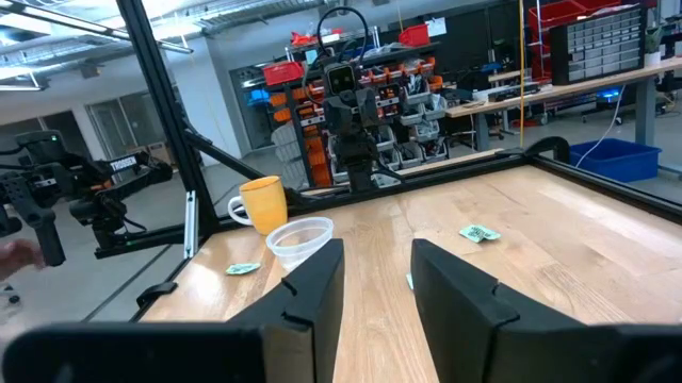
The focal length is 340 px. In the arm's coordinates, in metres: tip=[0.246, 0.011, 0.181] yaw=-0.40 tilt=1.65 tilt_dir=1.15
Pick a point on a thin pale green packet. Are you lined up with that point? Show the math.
Thin pale green packet: pixel (474, 232)
Where the gripper would land if lowered straight down: below the image
Gap right in the image ≈ 0.148 m
Gap up in the image ≈ 0.377 m
Image right, in the arm's axes = (cos(yaw), sin(yaw)) = (cos(-0.40), sin(-0.40)) = (0.921, -0.389)
Image up, in the arm's axes = (-sin(yaw), cos(yaw)) = (0.389, 0.921)
Move = gap right × image right + gap up × image up = 0.148 × (0.921, -0.389) + 0.377 × (0.389, 0.921) = (0.283, 0.290) m
New position = tip + move = (0.246, 0.011) + (0.283, 0.290) = (0.529, 0.301) m
Distance to move = √(0.283² + 0.290²) = 0.405 m
Lined up (within 0.02 m)? 0.405 ≥ 0.02, so no
